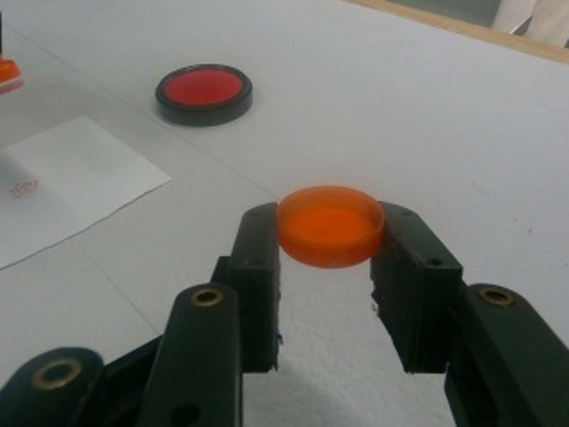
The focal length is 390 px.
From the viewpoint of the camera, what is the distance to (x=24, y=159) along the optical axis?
241 mm

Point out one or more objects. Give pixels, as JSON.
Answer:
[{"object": "orange cap", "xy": [329, 223]}]

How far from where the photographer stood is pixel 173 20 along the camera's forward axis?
40.1 centimetres

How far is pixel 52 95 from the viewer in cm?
29.4

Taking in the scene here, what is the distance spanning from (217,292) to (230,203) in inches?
5.67

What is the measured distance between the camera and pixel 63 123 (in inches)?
10.53

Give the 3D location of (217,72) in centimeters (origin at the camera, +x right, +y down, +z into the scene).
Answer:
(-5.1, -10.8, 29.5)

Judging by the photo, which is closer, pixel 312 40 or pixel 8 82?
pixel 8 82

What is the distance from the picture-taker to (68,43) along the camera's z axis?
359mm

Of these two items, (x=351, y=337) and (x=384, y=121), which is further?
(x=384, y=121)

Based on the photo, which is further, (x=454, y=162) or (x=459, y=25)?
(x=459, y=25)

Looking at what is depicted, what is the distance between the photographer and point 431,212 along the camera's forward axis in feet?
0.68

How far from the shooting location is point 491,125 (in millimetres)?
264

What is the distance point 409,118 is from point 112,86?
0.748ft

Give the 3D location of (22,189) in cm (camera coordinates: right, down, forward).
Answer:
(-14.8, -1.4, 22.1)

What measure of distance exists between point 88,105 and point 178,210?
0.14 metres

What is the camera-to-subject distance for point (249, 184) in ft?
0.73

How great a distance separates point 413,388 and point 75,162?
0.727 ft
